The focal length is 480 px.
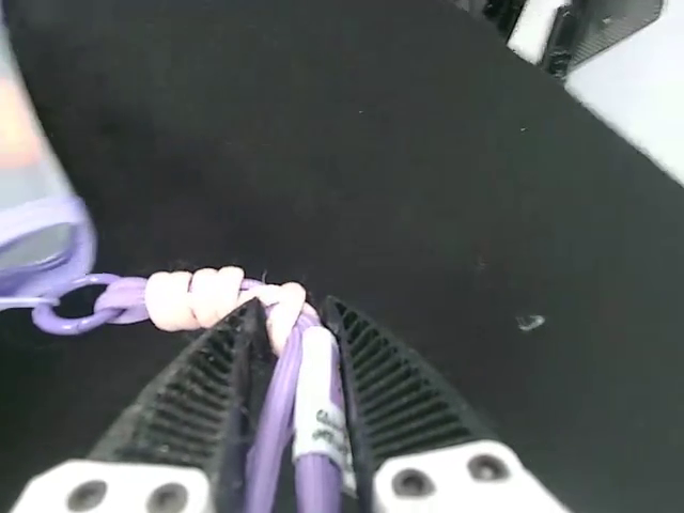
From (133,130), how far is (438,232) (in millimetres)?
200

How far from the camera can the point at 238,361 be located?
108mm

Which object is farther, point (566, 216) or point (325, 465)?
point (566, 216)

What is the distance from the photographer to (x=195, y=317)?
0.153 m

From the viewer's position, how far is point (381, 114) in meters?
0.328

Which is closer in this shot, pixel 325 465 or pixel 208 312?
pixel 325 465

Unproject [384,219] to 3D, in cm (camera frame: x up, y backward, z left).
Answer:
(2.0, -31.7, -3.1)

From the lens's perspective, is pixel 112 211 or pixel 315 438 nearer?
pixel 315 438

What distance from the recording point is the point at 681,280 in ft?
1.248

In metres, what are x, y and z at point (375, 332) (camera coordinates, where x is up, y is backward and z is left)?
(-0.021, -0.121, -0.010)

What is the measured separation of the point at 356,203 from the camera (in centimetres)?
31.3

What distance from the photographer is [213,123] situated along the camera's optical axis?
0.967 ft

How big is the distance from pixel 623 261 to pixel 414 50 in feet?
0.725

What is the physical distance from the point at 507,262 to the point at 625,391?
0.129 metres

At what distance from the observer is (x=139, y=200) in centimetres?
27.6

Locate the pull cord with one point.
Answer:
(202, 297)

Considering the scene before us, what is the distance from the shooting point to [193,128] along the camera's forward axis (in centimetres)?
29.1

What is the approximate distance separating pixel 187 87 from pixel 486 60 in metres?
0.215
